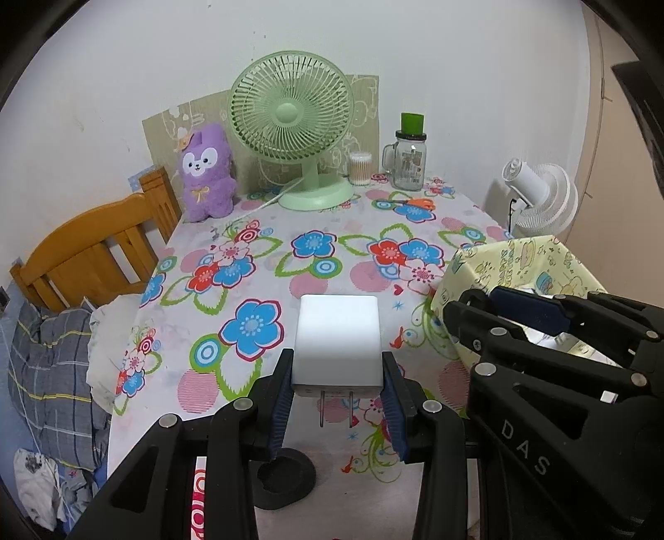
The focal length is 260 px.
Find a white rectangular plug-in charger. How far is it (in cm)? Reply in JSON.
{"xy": [337, 357], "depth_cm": 10.6}
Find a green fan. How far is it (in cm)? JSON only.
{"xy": [291, 102], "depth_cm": 31.2}
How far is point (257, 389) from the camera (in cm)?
8.7
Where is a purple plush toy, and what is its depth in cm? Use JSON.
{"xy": [203, 165], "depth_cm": 45.1}
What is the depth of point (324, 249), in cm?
40.6
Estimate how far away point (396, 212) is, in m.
0.480
